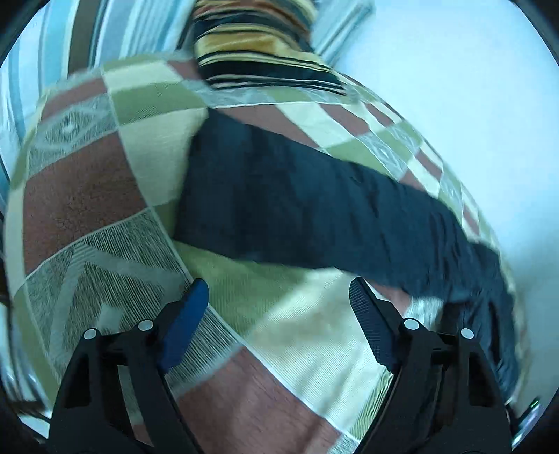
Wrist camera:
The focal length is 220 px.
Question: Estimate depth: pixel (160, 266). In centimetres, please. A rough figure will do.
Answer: 10 cm

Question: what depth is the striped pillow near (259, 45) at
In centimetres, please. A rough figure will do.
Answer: 26 cm

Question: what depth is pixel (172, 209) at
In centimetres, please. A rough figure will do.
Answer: 12 cm

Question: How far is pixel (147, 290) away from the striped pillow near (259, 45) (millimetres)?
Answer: 371 mm

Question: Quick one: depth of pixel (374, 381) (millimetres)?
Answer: 117 mm

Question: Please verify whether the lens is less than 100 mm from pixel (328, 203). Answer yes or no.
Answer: No

